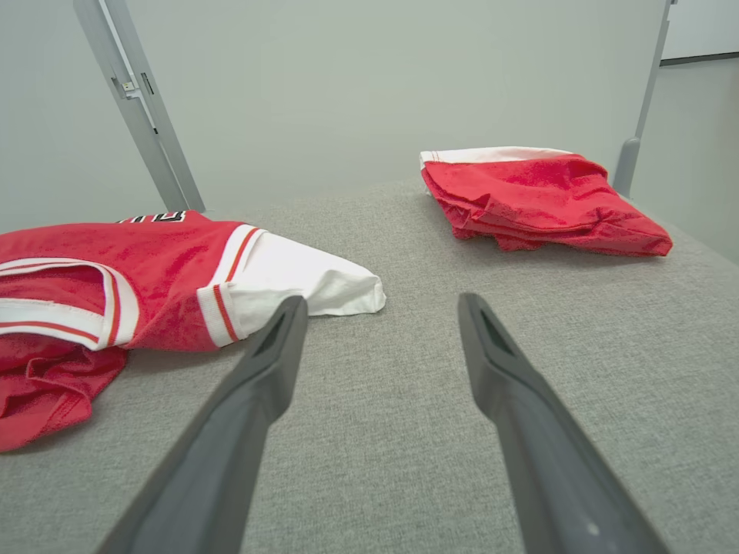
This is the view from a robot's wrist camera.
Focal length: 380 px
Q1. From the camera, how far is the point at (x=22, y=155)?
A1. 26.5 inches

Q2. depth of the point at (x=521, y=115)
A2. 30.9 inches

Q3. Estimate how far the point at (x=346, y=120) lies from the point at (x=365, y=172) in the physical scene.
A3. 4.4 inches

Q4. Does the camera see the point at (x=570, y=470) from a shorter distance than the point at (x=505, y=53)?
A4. yes

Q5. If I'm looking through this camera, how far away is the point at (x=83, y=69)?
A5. 24.3 inches

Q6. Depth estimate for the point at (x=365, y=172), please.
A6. 31.5 inches

